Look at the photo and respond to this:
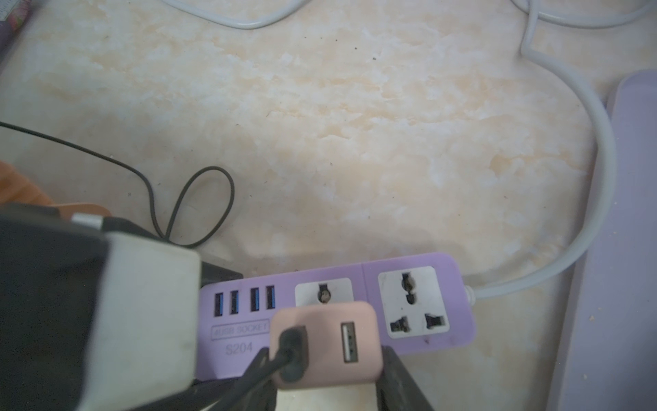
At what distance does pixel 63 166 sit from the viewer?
0.199 meters

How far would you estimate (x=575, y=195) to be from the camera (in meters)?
0.166

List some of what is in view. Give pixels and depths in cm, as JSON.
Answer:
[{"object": "pinkish-beige plug", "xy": [324, 341], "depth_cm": 8.5}]

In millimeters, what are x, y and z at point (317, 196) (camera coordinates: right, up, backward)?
(-6, 13, -177)

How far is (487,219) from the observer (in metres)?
0.165

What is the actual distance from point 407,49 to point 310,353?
24.9cm

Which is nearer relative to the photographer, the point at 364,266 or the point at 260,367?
the point at 260,367

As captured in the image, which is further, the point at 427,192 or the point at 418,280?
the point at 427,192

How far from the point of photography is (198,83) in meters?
0.219

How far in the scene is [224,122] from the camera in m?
0.204

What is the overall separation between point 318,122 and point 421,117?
0.087 metres

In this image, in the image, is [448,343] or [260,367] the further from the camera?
[448,343]

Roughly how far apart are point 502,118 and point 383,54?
116 mm

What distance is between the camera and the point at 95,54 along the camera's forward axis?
0.784ft

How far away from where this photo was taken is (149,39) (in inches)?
9.51

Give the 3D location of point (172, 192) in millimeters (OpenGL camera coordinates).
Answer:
(-123, 16, -185)

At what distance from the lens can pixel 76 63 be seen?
23.6 cm

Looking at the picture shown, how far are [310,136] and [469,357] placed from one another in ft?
0.600
